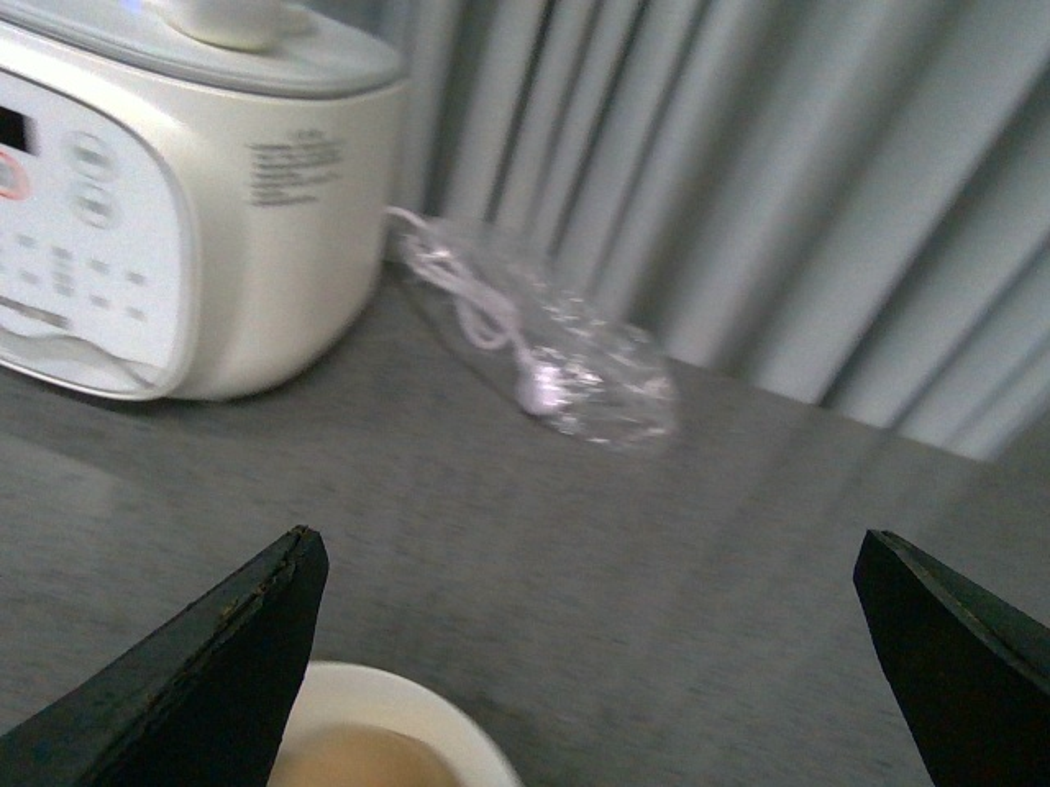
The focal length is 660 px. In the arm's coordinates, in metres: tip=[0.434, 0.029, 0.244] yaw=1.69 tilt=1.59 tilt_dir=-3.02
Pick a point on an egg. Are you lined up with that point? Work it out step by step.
Egg: at (340, 755)
Spot straight below the gripper: below the picture
Gap right in the picture ≈ -0.029 m
Gap up in the picture ≈ 0.034 m
Picture right, in the arm's axes = (cos(yaw), sin(yaw)) = (cos(1.69), sin(1.69)) = (-0.119, 0.993)
Picture up, in the arm's axes = (-sin(yaw), cos(yaw)) = (-0.993, -0.119)
Move = gap right × picture right + gap up × picture up = -0.029 × (-0.119, 0.993) + 0.034 × (-0.993, -0.119) = (-0.030, -0.033) m
Target = tip + move = (0.434, 0.029) + (-0.030, -0.033) = (0.404, -0.004) m
Length of the move = √((-0.030)² + (-0.033)²) = 0.045 m
Lined up (within 0.02 m)? 0.045 ≥ 0.02, so no
